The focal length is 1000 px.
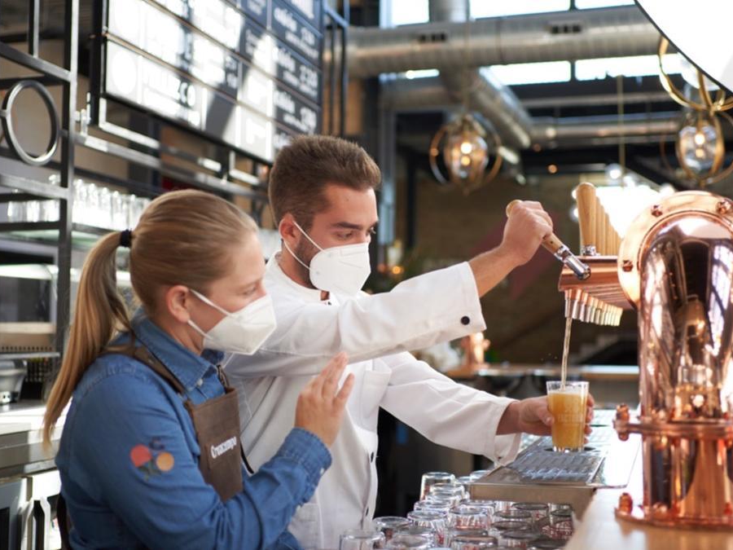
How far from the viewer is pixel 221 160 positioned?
17.2 feet

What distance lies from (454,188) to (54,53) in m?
9.44

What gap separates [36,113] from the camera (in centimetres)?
791

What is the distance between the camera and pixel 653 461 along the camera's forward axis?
120 cm

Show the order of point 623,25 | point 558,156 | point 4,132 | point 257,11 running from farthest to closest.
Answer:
point 558,156 > point 623,25 > point 257,11 > point 4,132

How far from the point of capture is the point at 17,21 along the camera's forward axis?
22.7 feet

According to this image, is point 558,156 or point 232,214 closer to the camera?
point 232,214

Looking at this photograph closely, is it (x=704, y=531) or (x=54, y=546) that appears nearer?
(x=704, y=531)

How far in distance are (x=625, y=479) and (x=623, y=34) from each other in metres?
6.69

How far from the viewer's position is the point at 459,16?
28.1 feet

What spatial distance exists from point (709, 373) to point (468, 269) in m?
0.57

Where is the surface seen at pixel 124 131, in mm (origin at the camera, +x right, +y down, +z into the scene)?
(-994, -588, 4096)

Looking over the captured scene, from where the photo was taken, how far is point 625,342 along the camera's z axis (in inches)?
663

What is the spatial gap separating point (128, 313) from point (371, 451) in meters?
0.67

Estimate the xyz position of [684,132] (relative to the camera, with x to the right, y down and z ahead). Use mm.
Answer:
(2306, -1033, 7196)

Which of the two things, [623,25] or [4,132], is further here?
[623,25]

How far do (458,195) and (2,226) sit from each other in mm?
14097

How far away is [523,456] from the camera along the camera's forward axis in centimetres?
222

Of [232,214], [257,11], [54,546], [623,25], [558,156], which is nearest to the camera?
[232,214]

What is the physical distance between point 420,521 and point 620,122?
439 inches

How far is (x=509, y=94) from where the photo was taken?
36.1ft

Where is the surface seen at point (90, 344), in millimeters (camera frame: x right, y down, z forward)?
(-430, 108, 1556)

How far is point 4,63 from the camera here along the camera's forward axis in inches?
297
